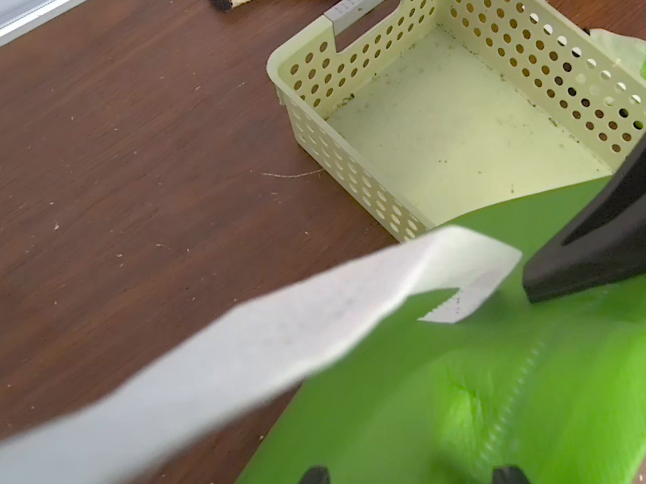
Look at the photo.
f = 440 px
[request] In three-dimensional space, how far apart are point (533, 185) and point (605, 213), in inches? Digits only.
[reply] 10.9
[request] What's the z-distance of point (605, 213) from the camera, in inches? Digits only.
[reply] 4.6
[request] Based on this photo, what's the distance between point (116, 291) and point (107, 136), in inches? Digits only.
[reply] 5.0
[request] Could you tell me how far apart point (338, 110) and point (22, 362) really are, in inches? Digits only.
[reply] 11.3
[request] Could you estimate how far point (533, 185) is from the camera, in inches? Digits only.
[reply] 14.5
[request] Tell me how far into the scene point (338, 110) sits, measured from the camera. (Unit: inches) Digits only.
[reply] 15.7
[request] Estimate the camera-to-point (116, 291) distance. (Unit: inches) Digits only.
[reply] 14.3
